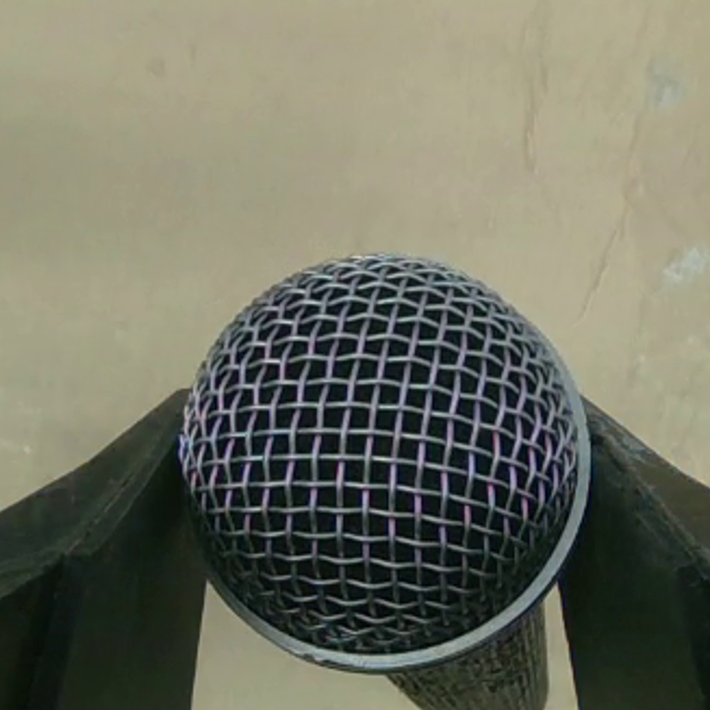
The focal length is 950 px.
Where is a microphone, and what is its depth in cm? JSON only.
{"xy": [385, 454], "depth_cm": 10.3}
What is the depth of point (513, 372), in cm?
11.2
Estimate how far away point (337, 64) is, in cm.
36.0
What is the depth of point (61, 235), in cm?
34.4
